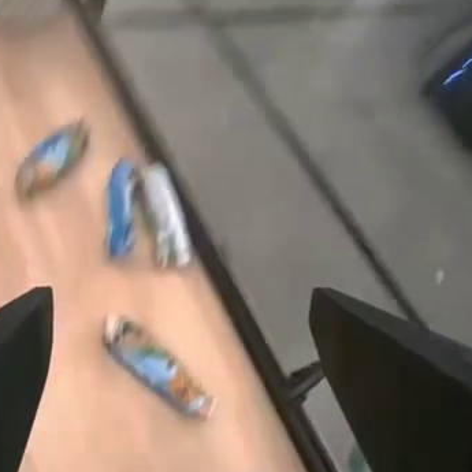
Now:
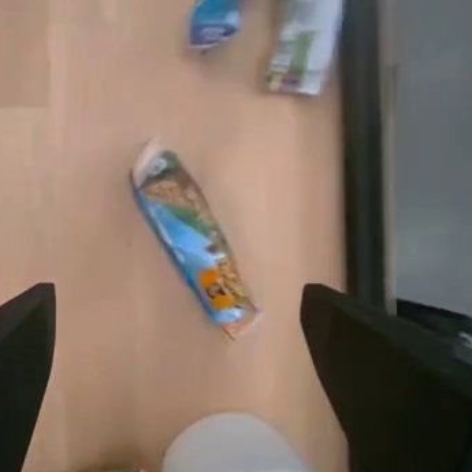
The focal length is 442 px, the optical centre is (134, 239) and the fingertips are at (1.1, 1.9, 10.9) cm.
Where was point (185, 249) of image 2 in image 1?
[153, 372]
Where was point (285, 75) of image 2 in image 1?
[168, 259]
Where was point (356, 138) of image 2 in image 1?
[222, 284]
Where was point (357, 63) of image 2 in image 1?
[202, 245]
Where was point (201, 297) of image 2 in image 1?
[174, 400]
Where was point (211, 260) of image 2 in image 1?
[172, 372]
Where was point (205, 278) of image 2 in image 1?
[173, 384]
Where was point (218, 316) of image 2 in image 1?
[189, 408]
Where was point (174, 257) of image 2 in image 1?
[148, 381]
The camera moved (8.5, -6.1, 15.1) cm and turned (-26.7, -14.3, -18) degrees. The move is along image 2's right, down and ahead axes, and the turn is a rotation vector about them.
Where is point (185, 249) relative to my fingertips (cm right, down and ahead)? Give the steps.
Same point in image 1: (153, 372)
Lens distortion: small
Corrected for the turn = (153, 372) rotated by (26.7, 14.3, 18) degrees = (255, 182)
Disparity in x = 255 - 185 = 70 px
Pixels from centre = 255 - 134 = 121 px
Depth = (focal length * move right - pixels from centre * move ahead) / disparity = (442 * 8.5 - 121 * 15.1) / 70 = (3757 - 1827.1) / 70 = 1929.9 / 70 = 27.6 cm
Right of the camera = (x - centre x) * depth / focal length = (185 - 134) * 27.6 / 442 = 3.2 cm
Down from the camera = (y - centre y) * depth / focal length = (249 - 239) * 27.6 / 442 = 0.6 cm
From the fingertips = (right, down, depth) - fingertips = (3.2, 0.6, 27.6) - (1.1, 1.9, 10.9) = (2.1, -1.3, 16.7) cm
Would closing now pinch that exact spot? no
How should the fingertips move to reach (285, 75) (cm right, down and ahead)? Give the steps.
Same point in image 1: (168, 259)
Lens distortion: small
Corrected for the turn = (168, 259) rotated by (26.7, 14.3, 18) degrees = (319, 70)
Disparity in x = 319 - 285 = 34 px
Pixels from centre = 319 - 134 = 185 px
Depth = (focal length * move right - pixels from centre * move ahead) / disparity = (442 * 8.5 - 185 * 15.1) / 34 = (3757 - 2793.5) / 34 = 963.5 / 34 = 28.3 cm
Right of the camera = (x - centre x) * depth / focal length = (285 - 134) * 28.3 / 442 = 9.7 cm
Down from the camera = (y - centre y) * depth / focal length = (75 - 239) * 28.3 / 442 = -10.5 cm
From the fingertips = (right, down, depth) - fingertips = (9.7, -10.5, 28.3) - (1.1, 1.9, 10.9) = (8.6, -12.4, 17.4) cm
Would closing now pinch that exact spot? no
